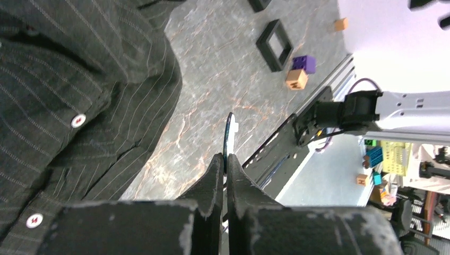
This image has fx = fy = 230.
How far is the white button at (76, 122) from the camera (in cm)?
16.6
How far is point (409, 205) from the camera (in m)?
2.570
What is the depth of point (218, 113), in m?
0.356
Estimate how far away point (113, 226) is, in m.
0.031
